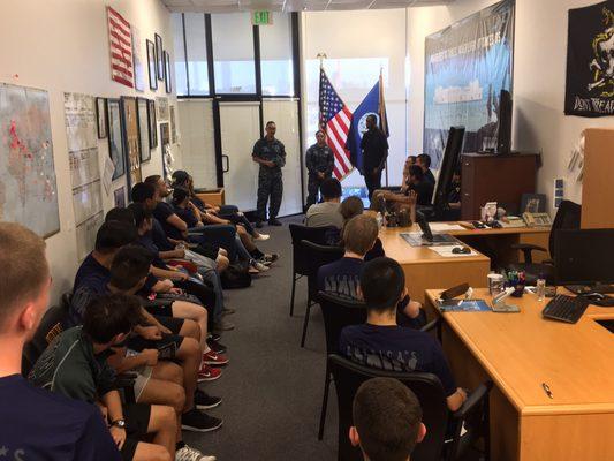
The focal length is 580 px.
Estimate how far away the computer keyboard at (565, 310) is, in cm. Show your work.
Edges: (545, 305), (584, 312)
Physical size ~ 19.4 cm
Size in pixels = sqrt((584 - 545)**2 + (312 - 305)**2) = 40 px
Distance = focal length * physical size / size in pixels = 580 * 19.4 / 40 = 281.3 cm
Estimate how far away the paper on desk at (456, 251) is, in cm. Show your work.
Edges: (428, 247), (477, 254)
Physical size ~ 34.3 cm
Size in pixels = sqrt((477 - 428)**2 + (254 - 247)**2) = 49 px
Distance = focal length * physical size / size in pixels = 580 * 34.3 / 49 = 406.0 cm
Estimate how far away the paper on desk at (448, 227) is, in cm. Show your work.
Edges: (430, 228), (465, 228)
Physical size ~ 30.7 cm
Size in pixels = 465 - 430 = 35 px
Distance = focal length * physical size / size in pixels = 580 * 30.7 / 35 = 508.7 cm
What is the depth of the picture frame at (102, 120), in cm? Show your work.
Edges: (100, 97), (103, 139)
Physical size ~ 31.3 cm
Size in pixels = sqrt((103 - 100)**2 + (139 - 97)**2) = 42 px
Distance = focal length * physical size / size in pixels = 580 * 31.3 / 42 = 432.2 cm
